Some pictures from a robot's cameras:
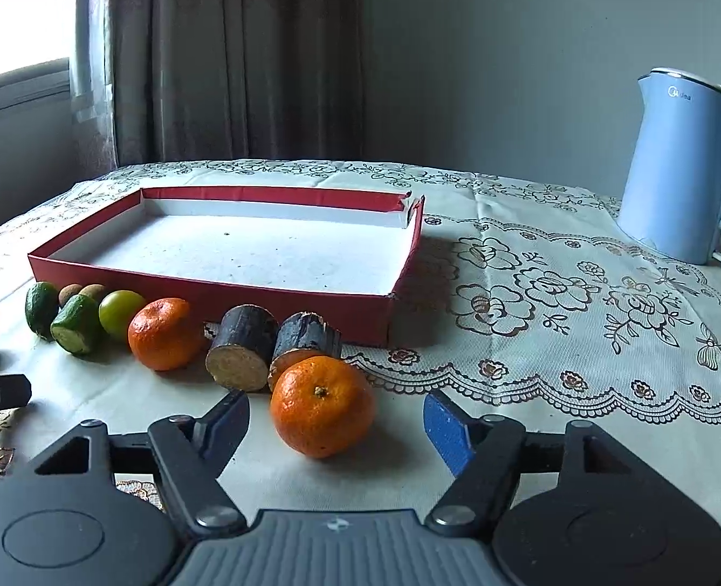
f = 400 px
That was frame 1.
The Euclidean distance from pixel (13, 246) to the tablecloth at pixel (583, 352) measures 601 mm.
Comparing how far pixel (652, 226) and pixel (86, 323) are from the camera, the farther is pixel (652, 226).
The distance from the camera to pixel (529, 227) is 419 mm.
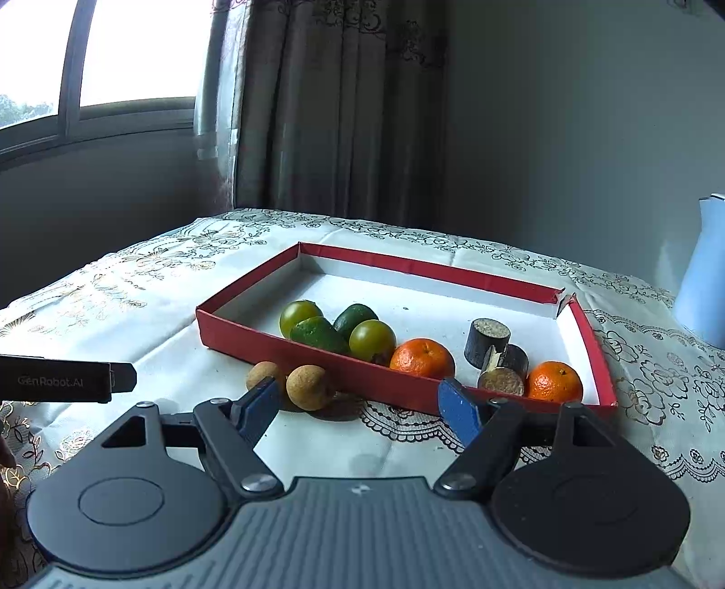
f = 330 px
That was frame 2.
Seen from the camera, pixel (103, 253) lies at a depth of 678 mm.
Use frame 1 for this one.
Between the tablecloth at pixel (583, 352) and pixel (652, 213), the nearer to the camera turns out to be the tablecloth at pixel (583, 352).
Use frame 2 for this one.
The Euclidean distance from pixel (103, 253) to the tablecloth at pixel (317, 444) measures 825 mm.
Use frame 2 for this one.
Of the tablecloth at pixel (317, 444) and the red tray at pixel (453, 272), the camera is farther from the red tray.
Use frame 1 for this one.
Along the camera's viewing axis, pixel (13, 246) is 364 mm out.
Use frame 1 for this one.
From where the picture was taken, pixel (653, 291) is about 302 mm away.
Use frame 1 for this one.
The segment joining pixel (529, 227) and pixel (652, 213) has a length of 173 mm.
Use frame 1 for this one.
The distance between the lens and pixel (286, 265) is 317 mm.
